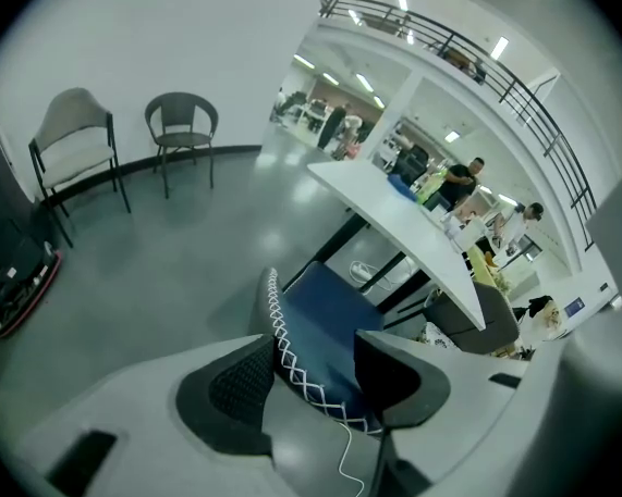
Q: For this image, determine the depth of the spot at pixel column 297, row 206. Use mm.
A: about 1649 millimetres
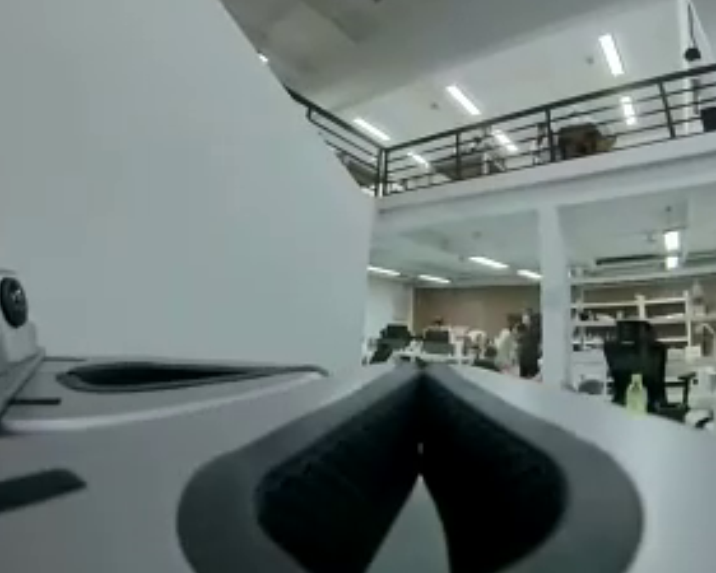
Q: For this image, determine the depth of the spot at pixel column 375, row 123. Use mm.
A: about 7607 millimetres
